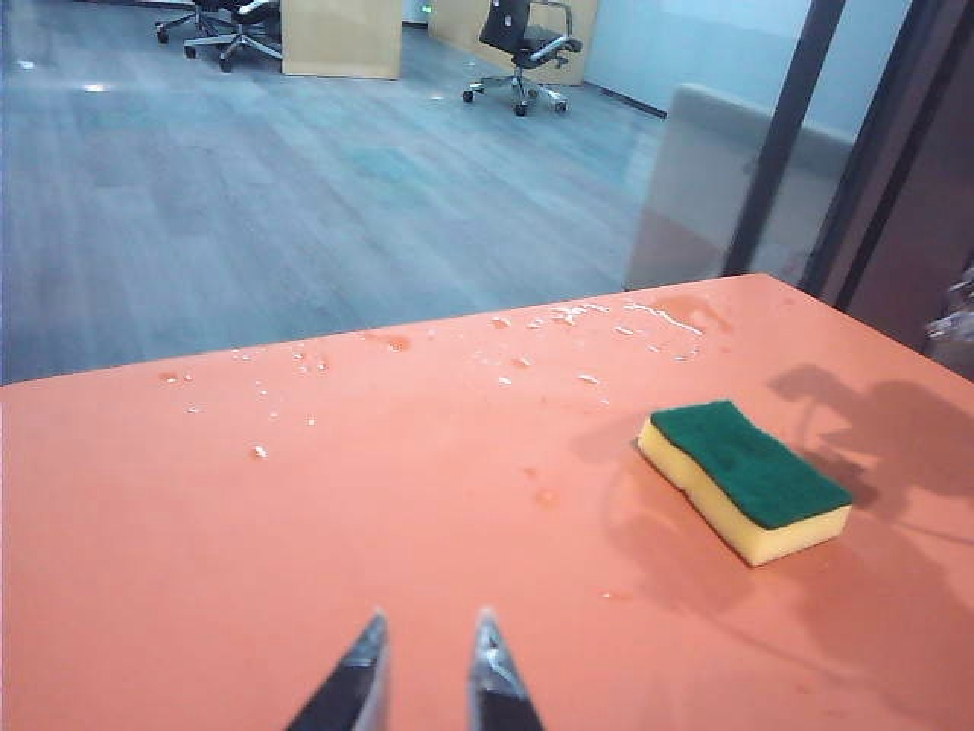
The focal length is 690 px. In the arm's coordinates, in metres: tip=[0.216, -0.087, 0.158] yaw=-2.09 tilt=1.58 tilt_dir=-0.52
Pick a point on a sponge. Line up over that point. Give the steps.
Sponge: pixel (769, 503)
Going straight down, the gripper lands: below the picture
Gap right in the picture ≈ 0.161 m
Gap up in the picture ≈ 0.224 m
Picture right, in the arm's axes = (cos(yaw), sin(yaw)) = (cos(-2.09), sin(-2.09)) = (-0.496, -0.868)
Picture up, in the arm's axes = (-sin(yaw), cos(yaw)) = (0.868, -0.496)
Move = gap right * picture right + gap up * picture up = 0.161 * (-0.496, -0.868) + 0.224 * (0.868, -0.496) = (0.115, -0.251) m
New position = tip + move = (0.216, -0.087) + (0.115, -0.251) = (0.331, -0.338) m
Length of the move = sqrt(0.115^2 + (-0.251)^2) = 0.276 m
Lined up already (within 0.02 m)? 0.276 >= 0.02, so no
